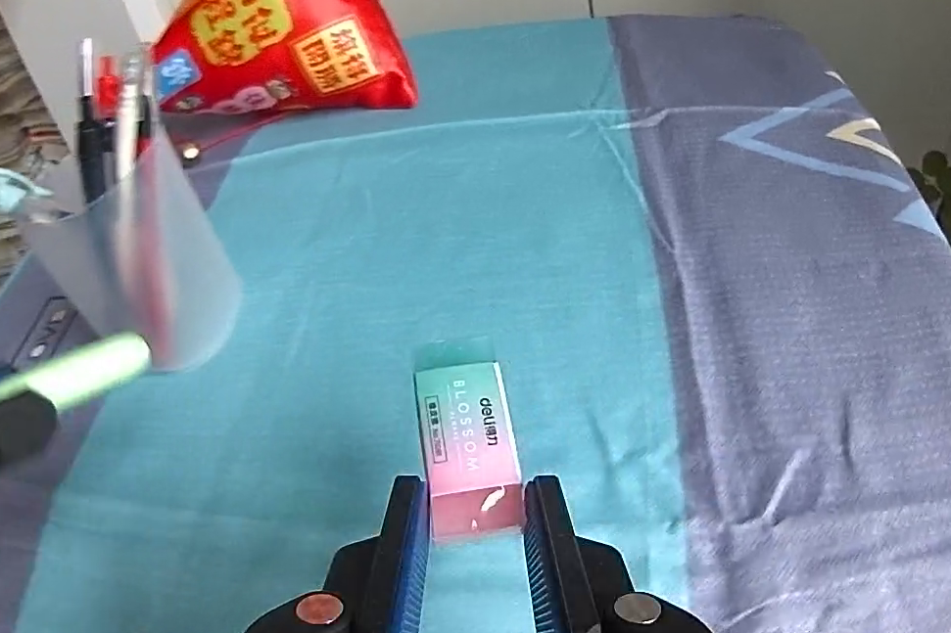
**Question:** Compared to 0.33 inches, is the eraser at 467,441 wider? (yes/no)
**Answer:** yes

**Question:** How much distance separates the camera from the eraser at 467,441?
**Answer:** 12.5 centimetres, roughly.

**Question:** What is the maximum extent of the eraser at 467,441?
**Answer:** About 3.9 centimetres.

